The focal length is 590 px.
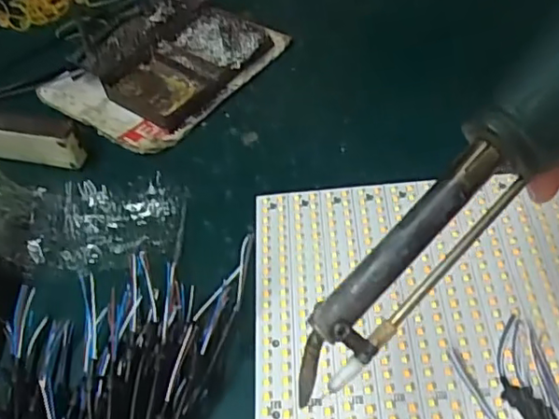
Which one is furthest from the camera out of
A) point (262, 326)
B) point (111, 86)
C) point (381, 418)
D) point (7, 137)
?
point (111, 86)

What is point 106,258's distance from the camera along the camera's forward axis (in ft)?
1.075

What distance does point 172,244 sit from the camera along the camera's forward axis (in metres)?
0.327

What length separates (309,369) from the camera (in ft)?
0.653

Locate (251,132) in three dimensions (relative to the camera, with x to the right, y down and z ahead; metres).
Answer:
(-0.018, -0.050, 0.385)

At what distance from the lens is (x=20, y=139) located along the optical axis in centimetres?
36.2

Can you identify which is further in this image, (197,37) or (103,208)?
(197,37)

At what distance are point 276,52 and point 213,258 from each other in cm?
17.9

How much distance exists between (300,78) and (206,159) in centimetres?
9.6

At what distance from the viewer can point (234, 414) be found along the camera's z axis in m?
0.263

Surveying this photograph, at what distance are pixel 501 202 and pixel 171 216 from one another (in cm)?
19.5

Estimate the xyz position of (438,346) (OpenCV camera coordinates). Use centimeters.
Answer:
(7.2, 6.3, 27.0)

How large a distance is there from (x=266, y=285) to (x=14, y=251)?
13.4 cm

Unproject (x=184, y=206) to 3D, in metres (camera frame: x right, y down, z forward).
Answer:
(-0.056, -0.002, 0.348)

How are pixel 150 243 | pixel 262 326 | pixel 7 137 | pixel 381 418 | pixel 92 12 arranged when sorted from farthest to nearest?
pixel 92 12 → pixel 7 137 → pixel 150 243 → pixel 262 326 → pixel 381 418

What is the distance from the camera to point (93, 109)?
407mm

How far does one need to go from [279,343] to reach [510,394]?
0.337 feet

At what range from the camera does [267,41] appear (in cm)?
43.2

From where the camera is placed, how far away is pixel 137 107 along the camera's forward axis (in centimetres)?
40.0

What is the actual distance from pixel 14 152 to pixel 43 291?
0.110 meters

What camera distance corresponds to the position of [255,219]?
338 mm

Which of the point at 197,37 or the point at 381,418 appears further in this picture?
the point at 197,37

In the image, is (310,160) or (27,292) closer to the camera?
(27,292)
